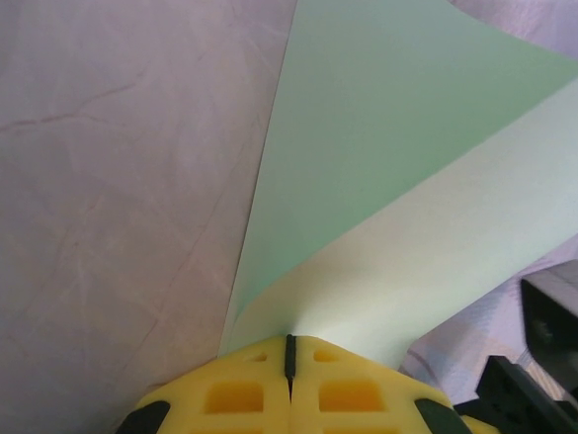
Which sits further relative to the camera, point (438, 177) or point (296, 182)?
point (438, 177)

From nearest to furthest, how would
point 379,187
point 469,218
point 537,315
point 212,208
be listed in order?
point 212,208 → point 379,187 → point 469,218 → point 537,315

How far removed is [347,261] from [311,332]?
0.021m

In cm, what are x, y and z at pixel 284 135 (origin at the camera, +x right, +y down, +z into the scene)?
(-0.1, -1.4, 6.8)

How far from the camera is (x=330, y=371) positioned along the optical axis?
0.072 meters

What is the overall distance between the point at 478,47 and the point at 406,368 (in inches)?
5.15

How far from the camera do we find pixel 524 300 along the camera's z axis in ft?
0.487

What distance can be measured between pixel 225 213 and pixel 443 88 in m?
0.061

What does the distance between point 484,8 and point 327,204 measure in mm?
71

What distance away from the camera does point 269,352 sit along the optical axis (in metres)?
0.080

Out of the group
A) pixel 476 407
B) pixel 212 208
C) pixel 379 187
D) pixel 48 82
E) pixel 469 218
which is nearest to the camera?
pixel 48 82

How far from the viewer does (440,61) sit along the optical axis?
3.46 inches

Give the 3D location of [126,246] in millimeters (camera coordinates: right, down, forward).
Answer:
(-23, 4, 55)

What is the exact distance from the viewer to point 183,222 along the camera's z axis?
2.38 inches

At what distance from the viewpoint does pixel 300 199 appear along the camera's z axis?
77mm

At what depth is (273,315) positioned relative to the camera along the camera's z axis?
8.5 cm

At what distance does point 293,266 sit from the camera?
0.083 metres

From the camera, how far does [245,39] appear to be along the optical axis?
5.6cm

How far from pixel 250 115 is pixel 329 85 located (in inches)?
0.70

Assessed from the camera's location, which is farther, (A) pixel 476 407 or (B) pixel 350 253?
(A) pixel 476 407

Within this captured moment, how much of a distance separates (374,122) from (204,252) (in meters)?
0.045

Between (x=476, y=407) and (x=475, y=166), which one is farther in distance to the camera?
(x=476, y=407)

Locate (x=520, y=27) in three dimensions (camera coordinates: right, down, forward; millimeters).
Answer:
(73, -60, 120)
